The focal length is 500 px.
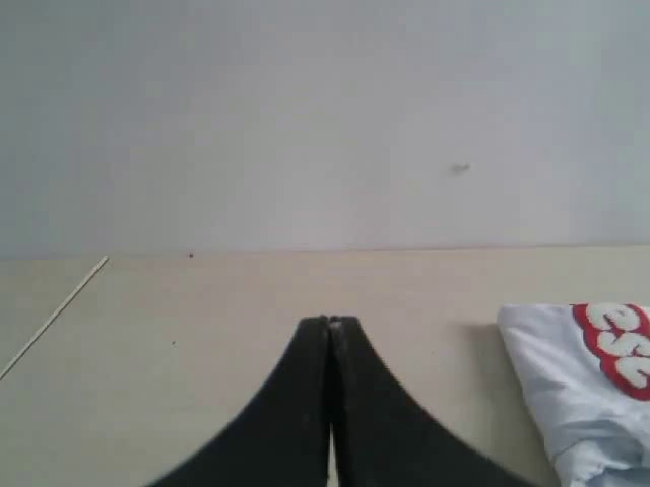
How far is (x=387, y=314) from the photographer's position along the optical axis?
58.3 centimetres

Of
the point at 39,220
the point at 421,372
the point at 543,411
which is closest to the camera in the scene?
the point at 543,411

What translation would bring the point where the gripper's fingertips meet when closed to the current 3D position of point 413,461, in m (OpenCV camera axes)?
(0.010, -0.002, -0.057)

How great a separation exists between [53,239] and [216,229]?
0.238 meters

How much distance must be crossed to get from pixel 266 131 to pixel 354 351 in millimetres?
570

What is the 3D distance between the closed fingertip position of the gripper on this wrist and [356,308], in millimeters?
483

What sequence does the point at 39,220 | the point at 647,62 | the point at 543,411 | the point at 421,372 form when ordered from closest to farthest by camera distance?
the point at 543,411 → the point at 421,372 → the point at 647,62 → the point at 39,220

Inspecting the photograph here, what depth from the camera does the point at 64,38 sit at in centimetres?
58.7

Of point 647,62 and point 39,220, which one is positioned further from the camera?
point 39,220

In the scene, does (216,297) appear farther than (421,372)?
Yes

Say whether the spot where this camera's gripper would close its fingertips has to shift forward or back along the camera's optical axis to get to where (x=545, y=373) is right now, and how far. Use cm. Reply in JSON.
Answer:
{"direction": "forward", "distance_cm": 30.8}

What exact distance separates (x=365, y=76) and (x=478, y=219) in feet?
0.849

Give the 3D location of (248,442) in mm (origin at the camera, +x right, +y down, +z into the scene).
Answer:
(-10, 30, 68)

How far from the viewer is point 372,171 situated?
0.671 metres

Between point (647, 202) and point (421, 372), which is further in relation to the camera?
point (647, 202)

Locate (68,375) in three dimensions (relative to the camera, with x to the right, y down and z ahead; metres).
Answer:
(-0.257, 0.157, 0.511)

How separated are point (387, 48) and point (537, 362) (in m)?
0.378

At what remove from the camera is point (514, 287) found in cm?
62.1

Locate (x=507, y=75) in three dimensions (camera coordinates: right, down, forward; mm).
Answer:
(221, -175, 604)

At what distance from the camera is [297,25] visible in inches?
22.82

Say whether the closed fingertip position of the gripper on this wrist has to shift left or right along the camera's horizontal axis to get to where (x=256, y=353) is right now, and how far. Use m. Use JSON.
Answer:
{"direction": "left", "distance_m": 0.072}

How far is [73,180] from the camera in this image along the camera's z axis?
68.1 cm

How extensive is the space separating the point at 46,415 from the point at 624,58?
71.9 cm

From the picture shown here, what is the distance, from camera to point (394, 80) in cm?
61.0

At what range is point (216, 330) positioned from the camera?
56.9 centimetres

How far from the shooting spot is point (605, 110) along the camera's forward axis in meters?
0.620

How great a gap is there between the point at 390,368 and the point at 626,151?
1.392 feet
